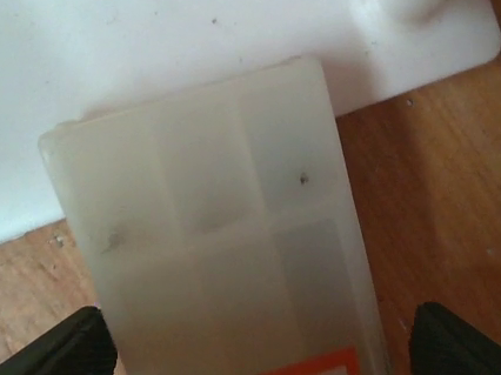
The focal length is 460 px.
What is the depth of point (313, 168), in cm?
7.9
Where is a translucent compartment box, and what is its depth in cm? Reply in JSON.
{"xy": [229, 241], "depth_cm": 7.9}
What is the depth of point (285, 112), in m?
0.08
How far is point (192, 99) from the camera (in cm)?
7.4
